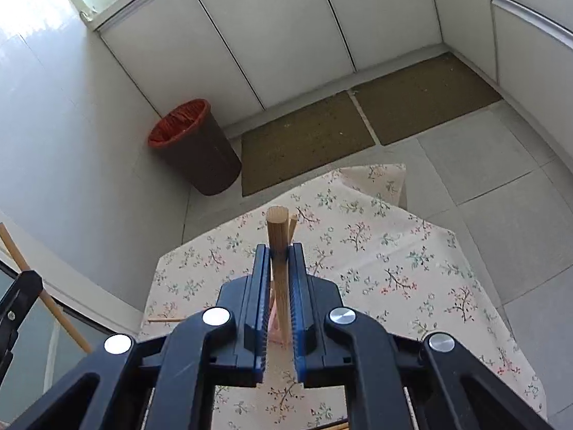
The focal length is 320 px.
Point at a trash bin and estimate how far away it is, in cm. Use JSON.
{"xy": [188, 137], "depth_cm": 101.0}
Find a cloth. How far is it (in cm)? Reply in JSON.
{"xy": [398, 268], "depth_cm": 45.3}
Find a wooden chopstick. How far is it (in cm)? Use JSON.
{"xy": [340, 426], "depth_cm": 32.0}
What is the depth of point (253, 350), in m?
0.070
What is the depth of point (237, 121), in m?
1.330
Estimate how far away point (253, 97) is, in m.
1.251
